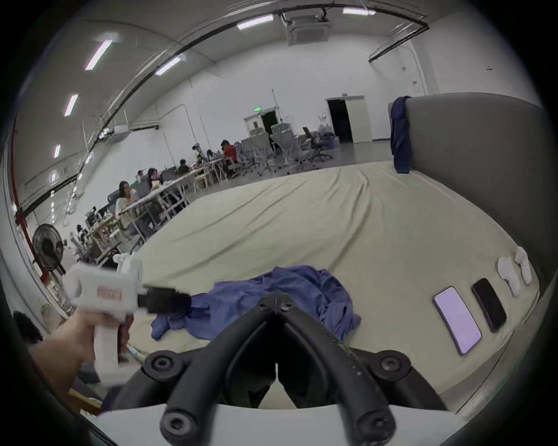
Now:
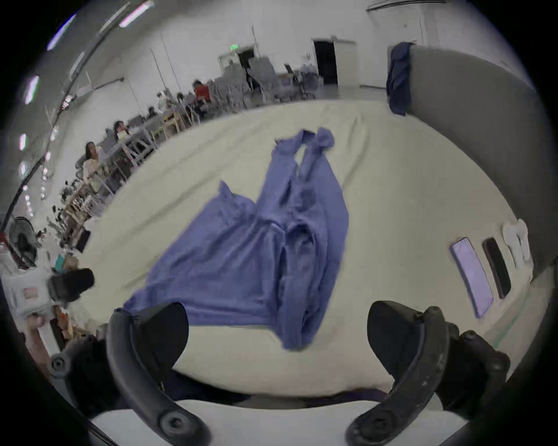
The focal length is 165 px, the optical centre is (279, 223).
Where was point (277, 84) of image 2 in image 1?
[297, 148]
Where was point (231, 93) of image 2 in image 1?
[256, 155]
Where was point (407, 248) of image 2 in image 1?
[391, 302]
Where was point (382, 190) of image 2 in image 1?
[376, 255]
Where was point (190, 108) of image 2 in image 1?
[218, 165]
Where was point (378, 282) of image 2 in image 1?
[362, 329]
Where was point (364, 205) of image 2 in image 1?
[358, 269]
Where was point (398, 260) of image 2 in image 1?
[381, 312]
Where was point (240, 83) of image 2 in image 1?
[264, 147]
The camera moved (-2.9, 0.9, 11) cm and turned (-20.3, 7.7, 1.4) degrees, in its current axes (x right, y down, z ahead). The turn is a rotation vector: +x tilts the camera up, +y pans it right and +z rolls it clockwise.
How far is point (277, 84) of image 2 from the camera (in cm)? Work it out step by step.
Match in image 1: (297, 148)
Lens distortion: too large to triangulate
Depth ≈ 215.1 cm
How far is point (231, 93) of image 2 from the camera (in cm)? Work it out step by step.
Match in image 1: (256, 155)
Lens distortion: too large to triangulate
Depth ≈ 291.0 cm
